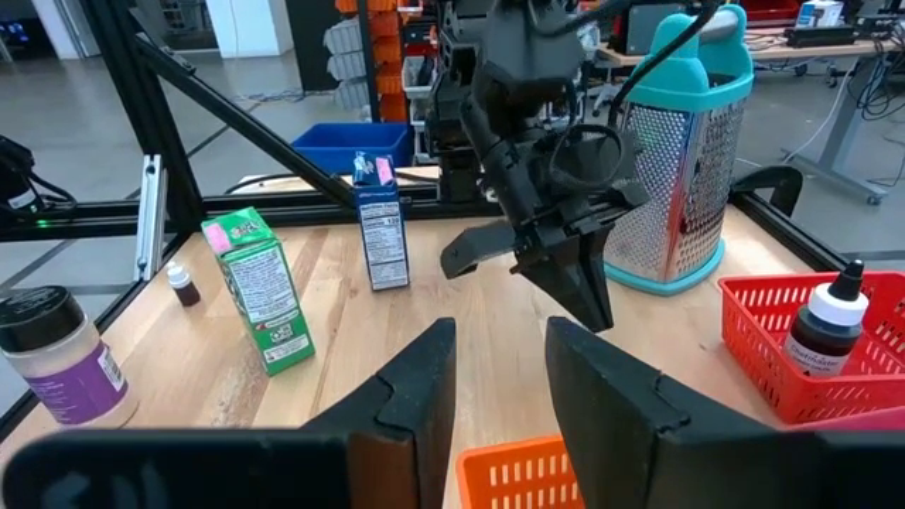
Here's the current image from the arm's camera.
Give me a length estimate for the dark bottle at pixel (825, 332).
7.8 cm or so.
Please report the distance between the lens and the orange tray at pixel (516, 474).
Maybe 25.5 cm.
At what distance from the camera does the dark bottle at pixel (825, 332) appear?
I'd estimate 28.9 cm.
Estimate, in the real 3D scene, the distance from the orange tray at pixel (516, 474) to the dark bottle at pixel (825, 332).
roughly 21.7 cm
